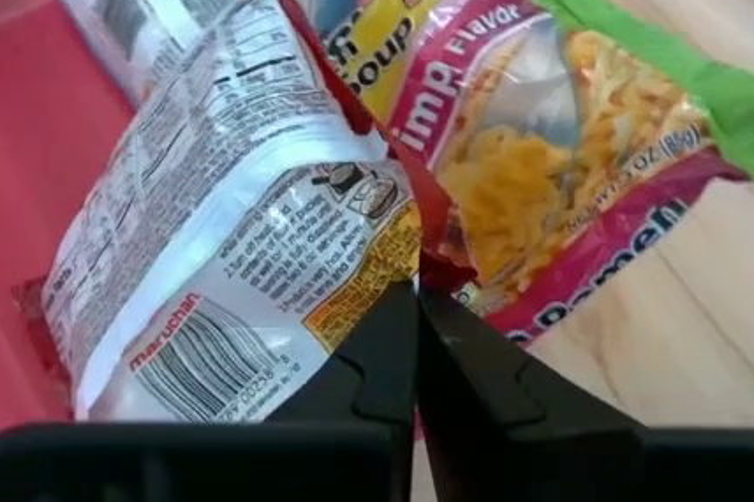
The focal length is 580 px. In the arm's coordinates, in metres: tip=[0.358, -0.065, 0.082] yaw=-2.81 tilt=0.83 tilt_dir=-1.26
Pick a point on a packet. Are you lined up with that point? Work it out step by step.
Packet: at (571, 120)
Where the gripper would land if lowered straight down: (386, 393)
Gap right in the picture ≈ 0.032 m
Gap up in the picture ≈ 0.037 m
Picture right, in the arm's axes = (cos(yaw), sin(yaw)) = (cos(-2.81), sin(-2.81)) = (-0.946, -0.326)
Picture up, in the arm's axes = (-sin(yaw), cos(yaw)) = (0.326, -0.946)
Move = gap right × picture right + gap up × picture up = 0.032 × (-0.946, -0.326) + 0.037 × (0.326, -0.946) = (-0.018, -0.045) m
Goal = tip + move = (0.358, -0.065) + (-0.018, -0.045) = (0.340, -0.110) m
Distance to move = √((-0.018)² + (-0.045)²) = 0.048 m
Lined up (within 0.02 m)? 0.048 ≥ 0.02, so no
